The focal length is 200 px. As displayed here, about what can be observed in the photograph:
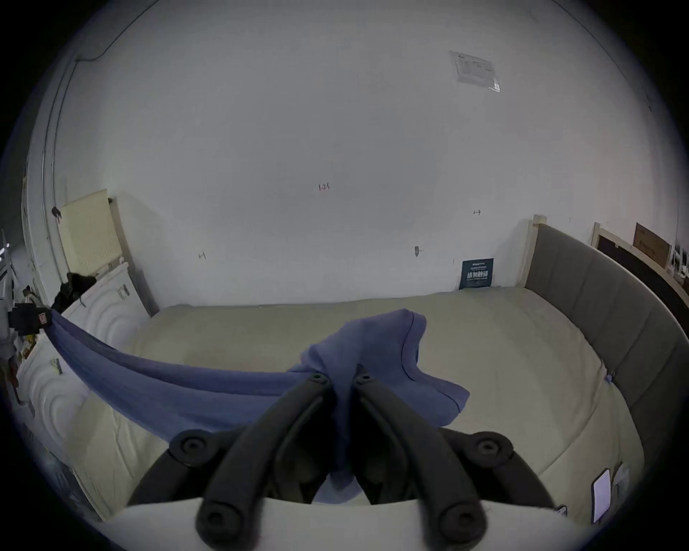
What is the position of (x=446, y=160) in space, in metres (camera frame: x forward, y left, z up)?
(0.620, -0.378, 0.429)

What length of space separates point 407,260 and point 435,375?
0.474m

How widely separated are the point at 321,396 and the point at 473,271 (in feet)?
3.127

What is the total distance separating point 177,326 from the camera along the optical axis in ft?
2.497

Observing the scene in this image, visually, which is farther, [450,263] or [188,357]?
[450,263]

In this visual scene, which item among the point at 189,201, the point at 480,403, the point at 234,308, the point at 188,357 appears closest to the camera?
the point at 480,403

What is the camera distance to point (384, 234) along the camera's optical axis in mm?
763

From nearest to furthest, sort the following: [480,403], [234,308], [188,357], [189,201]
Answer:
[480,403], [188,357], [189,201], [234,308]

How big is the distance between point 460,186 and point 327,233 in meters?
0.558

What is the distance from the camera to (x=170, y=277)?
0.904 m

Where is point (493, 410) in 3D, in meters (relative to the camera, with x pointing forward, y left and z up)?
(0.326, -0.351, -0.318)

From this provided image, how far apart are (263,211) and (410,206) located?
22.22 inches

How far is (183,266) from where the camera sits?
867 millimetres

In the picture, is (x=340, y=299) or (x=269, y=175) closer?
(x=269, y=175)

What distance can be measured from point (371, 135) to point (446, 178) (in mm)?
320

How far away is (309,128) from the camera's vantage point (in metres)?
0.593

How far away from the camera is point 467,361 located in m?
0.482

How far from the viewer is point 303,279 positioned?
862mm

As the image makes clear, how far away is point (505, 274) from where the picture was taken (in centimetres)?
80.9

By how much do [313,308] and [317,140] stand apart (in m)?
0.653

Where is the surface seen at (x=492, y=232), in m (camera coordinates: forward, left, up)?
(0.729, -0.647, 0.192)

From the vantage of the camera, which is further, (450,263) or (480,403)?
(450,263)

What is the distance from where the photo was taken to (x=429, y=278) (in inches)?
33.06
